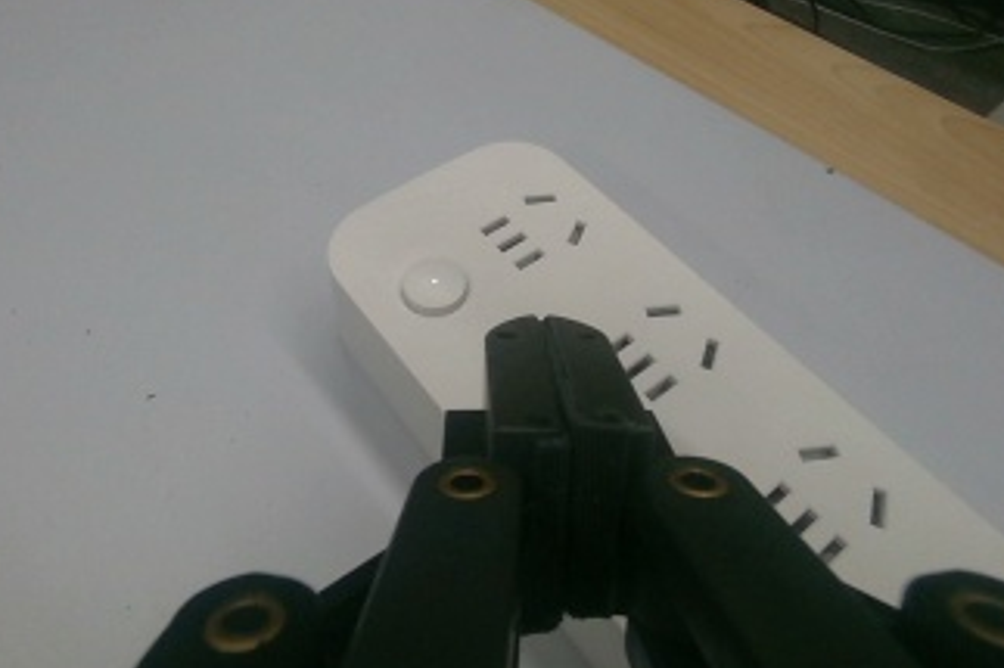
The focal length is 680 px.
Please work out how wide the round button is. Give it in inches. Just the number. 0.6
Work out how far the white power strip is from the camera's viewpoint. Give it in inches. Just the number. 6.3
